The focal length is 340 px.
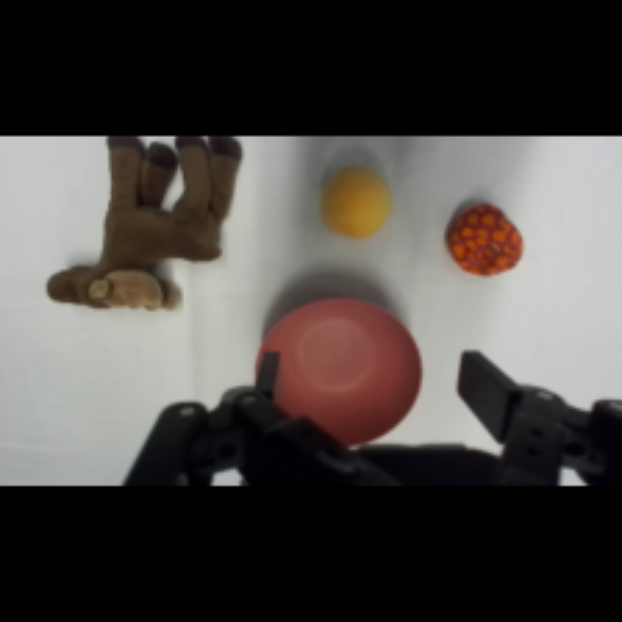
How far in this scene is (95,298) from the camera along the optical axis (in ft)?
1.07

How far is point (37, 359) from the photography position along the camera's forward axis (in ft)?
1.38

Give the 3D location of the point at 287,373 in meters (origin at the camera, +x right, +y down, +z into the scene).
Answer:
(-0.030, 0.071, 0.408)

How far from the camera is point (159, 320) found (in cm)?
40.2

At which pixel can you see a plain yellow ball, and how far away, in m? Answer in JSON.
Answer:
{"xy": [356, 201], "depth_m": 0.303}

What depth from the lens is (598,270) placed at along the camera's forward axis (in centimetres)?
37.3

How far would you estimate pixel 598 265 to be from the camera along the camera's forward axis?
14.63 inches

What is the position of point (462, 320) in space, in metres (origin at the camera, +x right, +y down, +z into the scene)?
(0.177, 0.006, 0.395)

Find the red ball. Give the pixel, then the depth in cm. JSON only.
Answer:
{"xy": [484, 240], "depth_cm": 32.2}

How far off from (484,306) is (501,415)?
0.30 metres

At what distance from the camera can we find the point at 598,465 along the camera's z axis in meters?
0.10

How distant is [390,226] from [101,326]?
0.36m

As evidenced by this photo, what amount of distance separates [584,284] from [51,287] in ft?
1.91

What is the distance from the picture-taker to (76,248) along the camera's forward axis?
0.38m

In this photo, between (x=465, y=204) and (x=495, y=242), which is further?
(x=465, y=204)

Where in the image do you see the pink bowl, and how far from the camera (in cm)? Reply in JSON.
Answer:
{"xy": [340, 367], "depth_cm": 41.3}

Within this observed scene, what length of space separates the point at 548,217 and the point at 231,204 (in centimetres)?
33.7

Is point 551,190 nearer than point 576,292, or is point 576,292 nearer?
point 551,190

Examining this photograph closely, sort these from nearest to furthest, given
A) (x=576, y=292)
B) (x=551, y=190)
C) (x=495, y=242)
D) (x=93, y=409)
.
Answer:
(x=495, y=242) < (x=551, y=190) < (x=576, y=292) < (x=93, y=409)

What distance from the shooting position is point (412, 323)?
0.40m
